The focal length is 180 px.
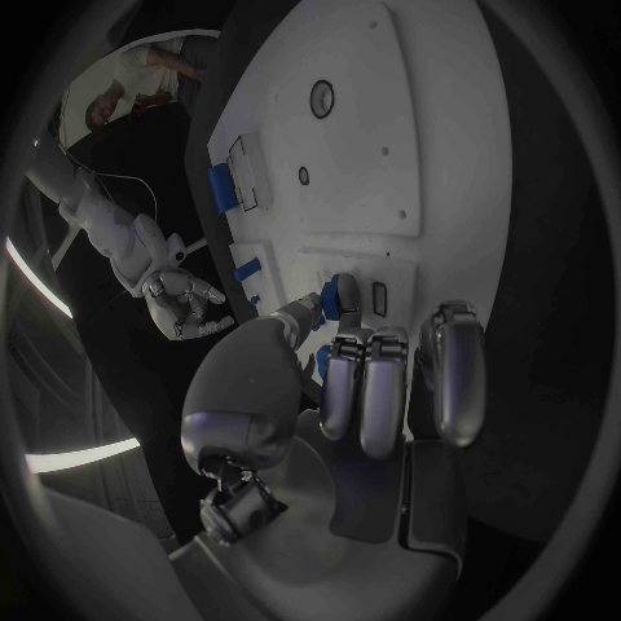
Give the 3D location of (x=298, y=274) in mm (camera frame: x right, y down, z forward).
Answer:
(-18, -34, 197)

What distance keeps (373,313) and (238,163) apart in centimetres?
18.9

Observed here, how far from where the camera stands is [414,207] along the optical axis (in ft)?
0.287

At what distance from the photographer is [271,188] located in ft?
0.547

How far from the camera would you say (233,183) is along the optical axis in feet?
0.653

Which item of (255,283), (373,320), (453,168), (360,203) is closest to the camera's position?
(453,168)

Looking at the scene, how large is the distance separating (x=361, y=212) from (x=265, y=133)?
0.119 meters

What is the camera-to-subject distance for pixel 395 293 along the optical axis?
12.3cm

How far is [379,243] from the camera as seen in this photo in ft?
0.399

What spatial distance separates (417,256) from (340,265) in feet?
0.204

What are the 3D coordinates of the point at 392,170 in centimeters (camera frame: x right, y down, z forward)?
(4.7, -6.8, 8.6)

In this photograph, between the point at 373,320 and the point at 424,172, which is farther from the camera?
the point at 373,320

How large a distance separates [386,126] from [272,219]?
145 mm

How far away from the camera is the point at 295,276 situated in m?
0.203

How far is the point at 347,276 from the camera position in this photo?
141 mm

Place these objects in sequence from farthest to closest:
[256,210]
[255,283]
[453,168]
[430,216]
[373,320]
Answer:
[255,283]
[256,210]
[373,320]
[430,216]
[453,168]

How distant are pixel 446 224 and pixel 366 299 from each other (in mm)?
78

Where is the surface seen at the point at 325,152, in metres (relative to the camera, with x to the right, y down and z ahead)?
(0.008, -0.093, 0.108)

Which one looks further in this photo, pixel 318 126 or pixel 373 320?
pixel 373 320

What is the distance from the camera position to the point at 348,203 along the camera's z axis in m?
0.117

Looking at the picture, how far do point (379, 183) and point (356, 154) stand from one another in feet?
0.072

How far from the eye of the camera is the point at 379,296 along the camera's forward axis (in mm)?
134

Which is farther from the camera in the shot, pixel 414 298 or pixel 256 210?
pixel 256 210
